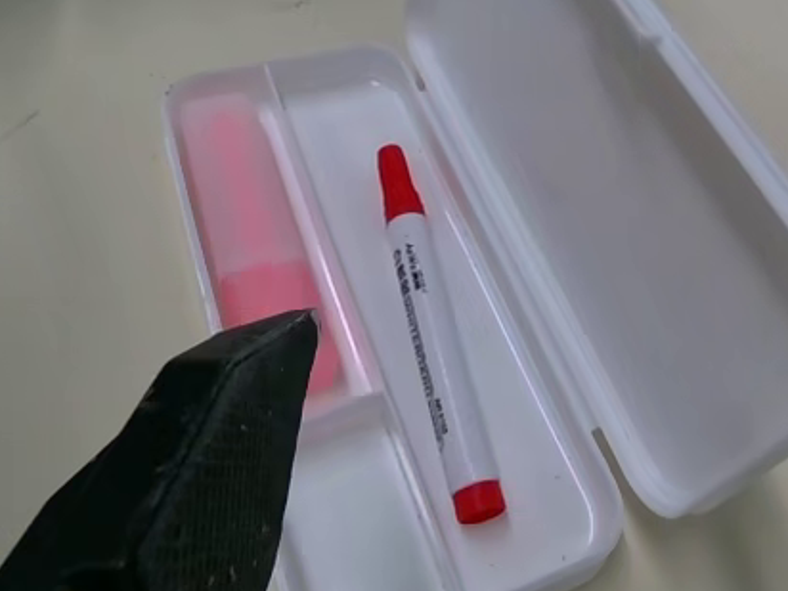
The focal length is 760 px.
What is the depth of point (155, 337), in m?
0.22
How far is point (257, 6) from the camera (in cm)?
30.1
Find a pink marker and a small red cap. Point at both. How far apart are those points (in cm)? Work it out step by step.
Pink marker: pixel (467, 458), depth ≈ 20.5 cm
Small red cap: pixel (481, 502), depth ≈ 19.8 cm
Offset in the image plane ≈ 1.0 cm
Depth offset = 20.5 - 19.8 = 0.7 cm
Total distance = √(offset in the image plane² + depth offset²) = √(1.0² + 0.7²) = 1.2 cm
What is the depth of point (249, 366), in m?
0.08
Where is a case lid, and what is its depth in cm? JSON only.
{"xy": [676, 276], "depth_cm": 18.3}
